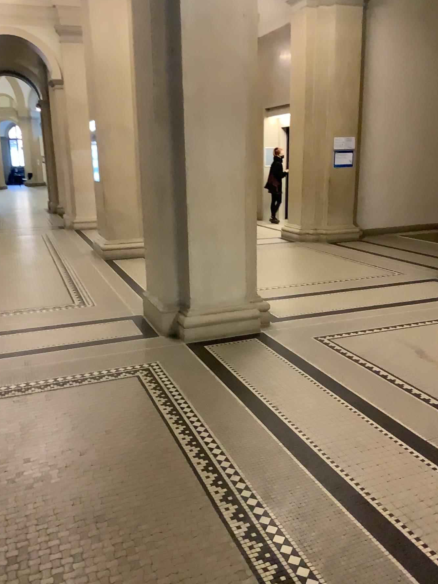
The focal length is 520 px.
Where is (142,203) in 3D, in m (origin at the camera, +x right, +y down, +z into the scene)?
(-0.68, -0.78, 4.58)

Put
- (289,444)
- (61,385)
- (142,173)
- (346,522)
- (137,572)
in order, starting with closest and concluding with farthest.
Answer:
(137,572) < (346,522) < (289,444) < (61,385) < (142,173)

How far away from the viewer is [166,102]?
418cm

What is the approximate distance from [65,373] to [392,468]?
2.30m

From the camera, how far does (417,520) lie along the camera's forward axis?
2172 millimetres

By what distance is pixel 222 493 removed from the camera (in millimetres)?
2376

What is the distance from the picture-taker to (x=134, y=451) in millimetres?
2729

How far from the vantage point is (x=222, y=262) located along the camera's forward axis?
14.6ft

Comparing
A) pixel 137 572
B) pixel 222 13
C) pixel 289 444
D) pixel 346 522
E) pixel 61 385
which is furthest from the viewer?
pixel 222 13

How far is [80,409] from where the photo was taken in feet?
10.5

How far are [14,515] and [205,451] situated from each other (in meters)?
0.95

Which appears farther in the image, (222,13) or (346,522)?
(222,13)

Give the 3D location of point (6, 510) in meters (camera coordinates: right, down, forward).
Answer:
(-0.92, 0.95, 2.28)

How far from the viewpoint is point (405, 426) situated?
2.93 meters

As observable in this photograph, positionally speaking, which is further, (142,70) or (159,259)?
(159,259)

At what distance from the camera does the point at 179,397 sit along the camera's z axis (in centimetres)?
336

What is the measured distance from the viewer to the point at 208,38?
3.97m

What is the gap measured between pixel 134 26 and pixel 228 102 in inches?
37.5

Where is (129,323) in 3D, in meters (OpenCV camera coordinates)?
(-0.82, 0.29, 4.81)

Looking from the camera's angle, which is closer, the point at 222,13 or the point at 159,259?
the point at 222,13

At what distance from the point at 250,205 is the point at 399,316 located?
5.73 feet

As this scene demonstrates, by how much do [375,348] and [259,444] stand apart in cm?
173

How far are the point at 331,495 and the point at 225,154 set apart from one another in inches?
110
